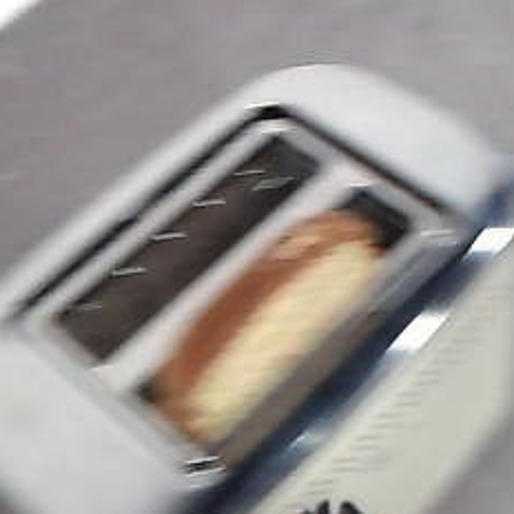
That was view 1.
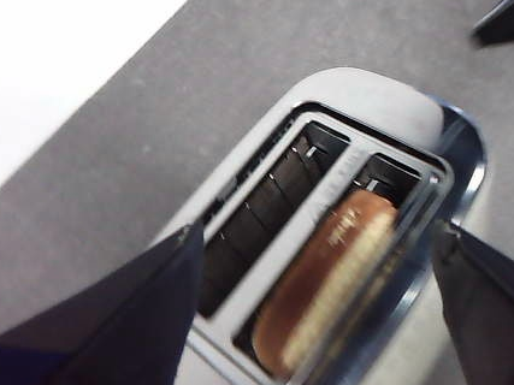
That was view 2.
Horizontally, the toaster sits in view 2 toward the right.
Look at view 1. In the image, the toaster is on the left.
